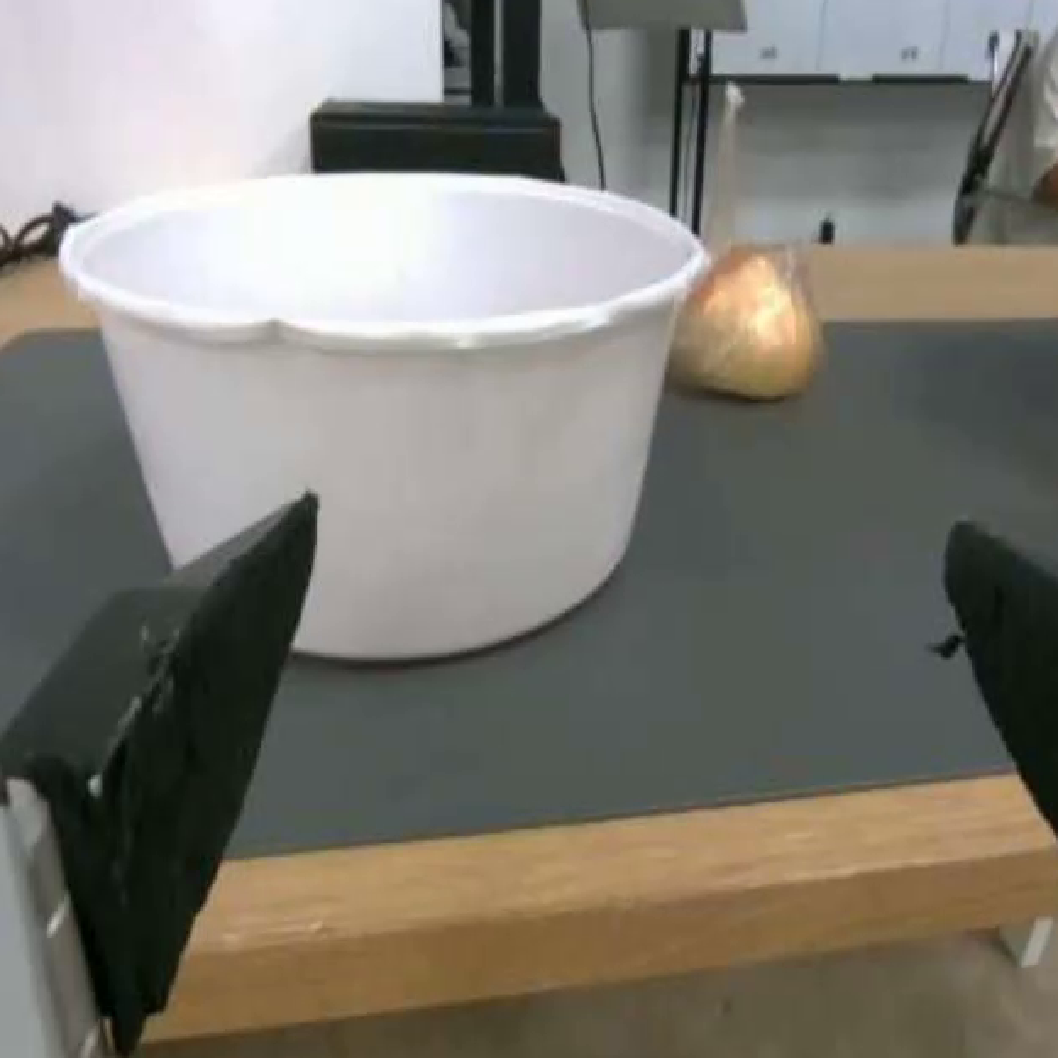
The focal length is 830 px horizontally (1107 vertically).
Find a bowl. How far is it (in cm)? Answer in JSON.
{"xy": [388, 395], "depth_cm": 22.8}
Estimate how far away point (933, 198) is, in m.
3.178
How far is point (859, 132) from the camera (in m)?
3.041
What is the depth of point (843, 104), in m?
2.987
